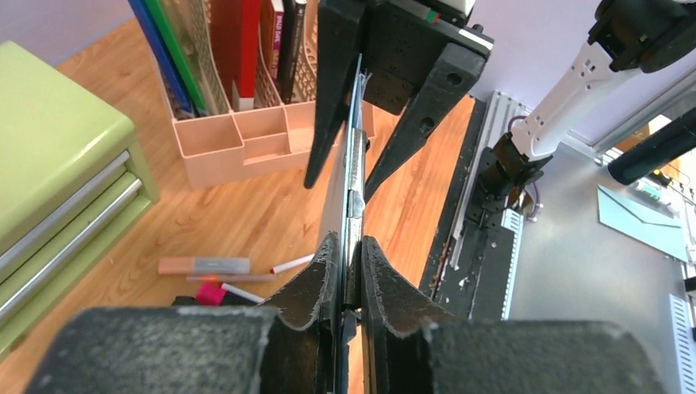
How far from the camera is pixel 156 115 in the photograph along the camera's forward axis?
598 mm

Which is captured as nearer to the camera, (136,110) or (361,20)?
(361,20)

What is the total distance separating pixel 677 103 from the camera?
74.1 centimetres

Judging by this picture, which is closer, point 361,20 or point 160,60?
point 361,20

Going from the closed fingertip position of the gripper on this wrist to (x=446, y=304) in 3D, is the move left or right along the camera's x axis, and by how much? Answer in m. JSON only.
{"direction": "right", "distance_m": 0.150}

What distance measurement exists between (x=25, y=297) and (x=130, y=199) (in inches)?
6.08

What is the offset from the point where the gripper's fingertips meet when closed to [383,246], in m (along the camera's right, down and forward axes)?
(0.050, 0.059, 0.441)

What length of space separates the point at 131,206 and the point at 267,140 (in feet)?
0.710

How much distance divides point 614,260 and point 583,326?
857 millimetres

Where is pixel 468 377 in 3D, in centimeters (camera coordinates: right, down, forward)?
(1.0, 1.6, 3.1)

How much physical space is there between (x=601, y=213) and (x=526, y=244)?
0.238 metres

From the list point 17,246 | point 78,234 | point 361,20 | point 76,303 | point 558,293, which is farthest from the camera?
point 558,293

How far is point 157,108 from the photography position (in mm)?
604

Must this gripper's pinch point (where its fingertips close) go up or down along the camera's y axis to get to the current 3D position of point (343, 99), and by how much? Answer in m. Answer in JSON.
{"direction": "up", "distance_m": 0.076}

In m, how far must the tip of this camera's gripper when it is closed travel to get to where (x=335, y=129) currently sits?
0.094

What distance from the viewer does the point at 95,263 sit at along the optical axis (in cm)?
46.0

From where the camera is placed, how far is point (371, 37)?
193 mm

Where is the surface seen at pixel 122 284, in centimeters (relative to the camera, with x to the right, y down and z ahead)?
(-30.3, 11.0, 46.0)

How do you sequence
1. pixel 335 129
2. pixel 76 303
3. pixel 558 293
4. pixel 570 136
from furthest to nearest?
pixel 570 136
pixel 558 293
pixel 76 303
pixel 335 129

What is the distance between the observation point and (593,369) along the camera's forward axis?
32mm

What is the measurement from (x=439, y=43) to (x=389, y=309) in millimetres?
148

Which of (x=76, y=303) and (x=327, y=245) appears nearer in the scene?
(x=327, y=245)

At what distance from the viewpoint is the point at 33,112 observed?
34.1cm

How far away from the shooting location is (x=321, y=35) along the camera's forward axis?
18.0 centimetres

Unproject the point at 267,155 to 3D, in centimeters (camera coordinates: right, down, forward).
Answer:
(-14.7, -7.6, 60.5)

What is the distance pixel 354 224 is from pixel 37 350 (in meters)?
0.479

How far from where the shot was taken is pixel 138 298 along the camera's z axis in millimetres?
457
